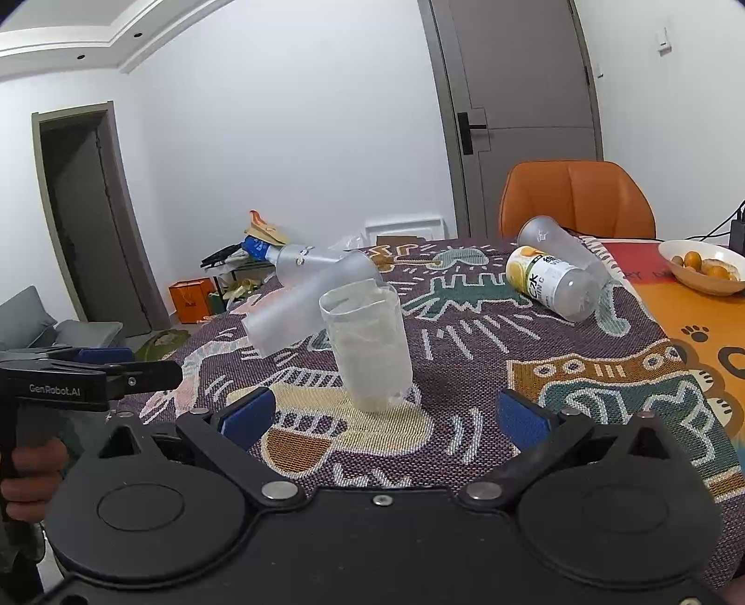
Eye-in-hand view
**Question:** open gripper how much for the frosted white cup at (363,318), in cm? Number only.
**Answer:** 5.9

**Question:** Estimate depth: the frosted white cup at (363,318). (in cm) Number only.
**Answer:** 25.8

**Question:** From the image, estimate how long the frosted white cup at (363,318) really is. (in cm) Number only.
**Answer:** 11.3

